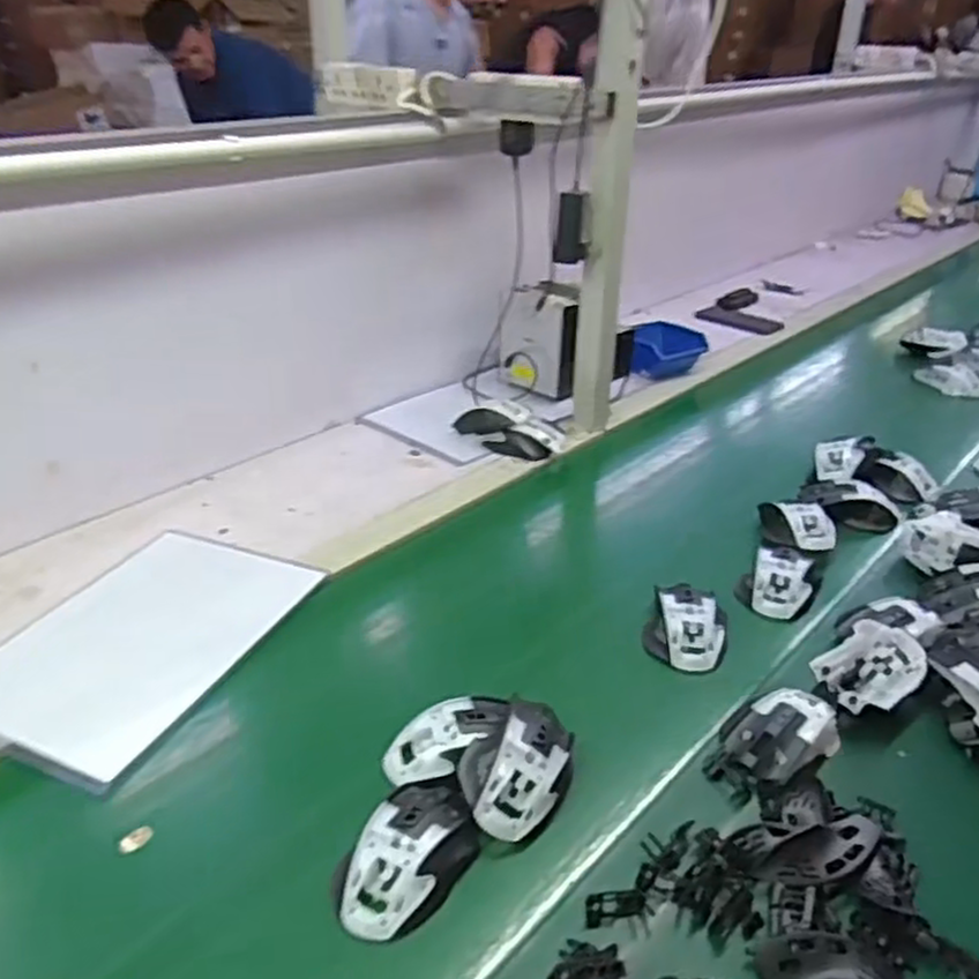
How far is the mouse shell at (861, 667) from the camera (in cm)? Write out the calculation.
Endpoints: (833, 701), (912, 636)
Actual size ≈ 9.0 cm
Size in the image = √((912 − 833)² + (701 − 636)²) = 102 px
Focal length ≈ 840 px
Distance from the camera = focal length × actual size ÷ size in the image = 840 × 9.0 ÷ 102 = 74.1 cm
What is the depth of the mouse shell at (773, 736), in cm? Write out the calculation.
Endpoints: (720, 736), (840, 736)
Actual size ≈ 9.7 cm
Size in the image = 840 − 720 = 120 px
Distance from the camera = focal length × actual size ÷ size in the image = 840 × 9.7 ÷ 120 = 67.9 cm
